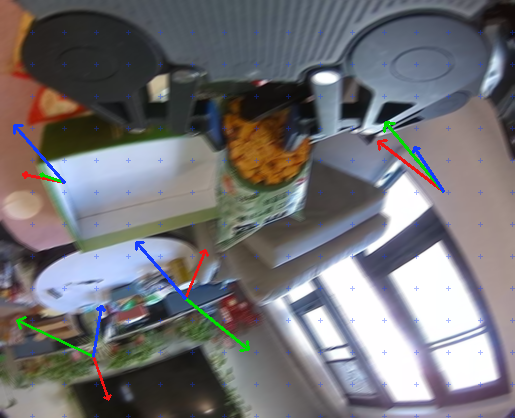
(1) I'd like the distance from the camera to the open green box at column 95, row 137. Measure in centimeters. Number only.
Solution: 19.4
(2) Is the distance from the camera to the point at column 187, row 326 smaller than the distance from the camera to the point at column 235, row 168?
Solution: No.
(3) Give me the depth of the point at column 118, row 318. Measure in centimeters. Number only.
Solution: 97.5
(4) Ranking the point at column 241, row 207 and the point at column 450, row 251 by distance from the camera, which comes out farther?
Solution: point at column 450, row 251
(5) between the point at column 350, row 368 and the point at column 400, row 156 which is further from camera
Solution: point at column 350, row 368
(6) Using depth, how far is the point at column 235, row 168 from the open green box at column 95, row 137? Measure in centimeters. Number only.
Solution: 16.4
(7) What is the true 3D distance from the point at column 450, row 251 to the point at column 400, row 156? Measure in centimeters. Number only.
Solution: 54.5
